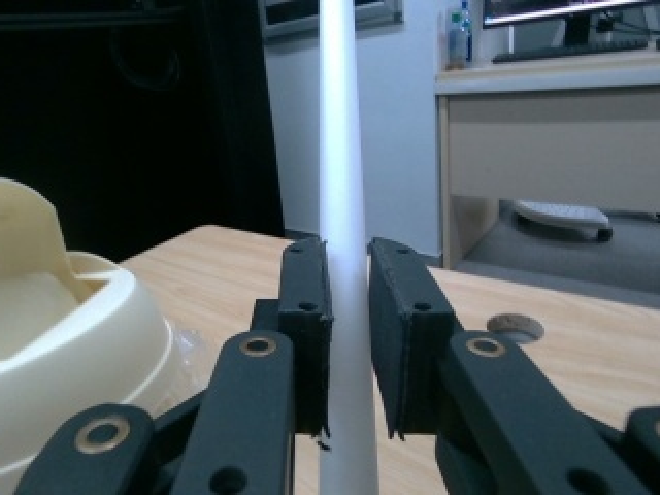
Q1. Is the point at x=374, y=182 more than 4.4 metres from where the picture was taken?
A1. No

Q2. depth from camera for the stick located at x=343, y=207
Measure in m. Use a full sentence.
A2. The distance from the camera to the stick located at x=343, y=207 comes out to 0.128 metres.

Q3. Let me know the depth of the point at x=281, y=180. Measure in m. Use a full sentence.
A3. From where the picture was taken, the point at x=281, y=180 is about 2.012 metres away.

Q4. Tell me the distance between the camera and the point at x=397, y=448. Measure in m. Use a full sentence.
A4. Looking through the camera, the point at x=397, y=448 is about 0.312 metres away.

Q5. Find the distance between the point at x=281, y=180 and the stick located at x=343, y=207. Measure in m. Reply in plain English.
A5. Straight-line distance, the point at x=281, y=180 to the stick located at x=343, y=207: 1.919 metres.

